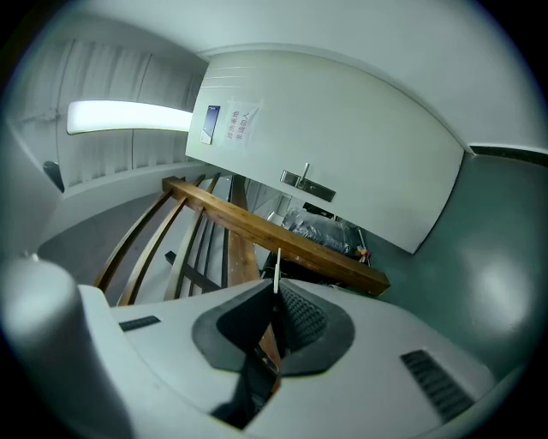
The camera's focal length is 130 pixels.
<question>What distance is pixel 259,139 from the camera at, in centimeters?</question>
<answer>Looks like 75.4 cm.</answer>
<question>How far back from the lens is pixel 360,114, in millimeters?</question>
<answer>530 mm or so.</answer>
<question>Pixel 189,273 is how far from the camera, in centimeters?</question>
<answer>Its depth is about 182.9 cm.</answer>
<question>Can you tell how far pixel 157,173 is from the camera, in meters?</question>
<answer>Looks like 1.040 m.</answer>
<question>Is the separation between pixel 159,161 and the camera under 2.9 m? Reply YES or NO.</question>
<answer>YES</answer>
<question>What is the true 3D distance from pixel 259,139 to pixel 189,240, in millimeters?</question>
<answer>I'd say 778 mm.</answer>
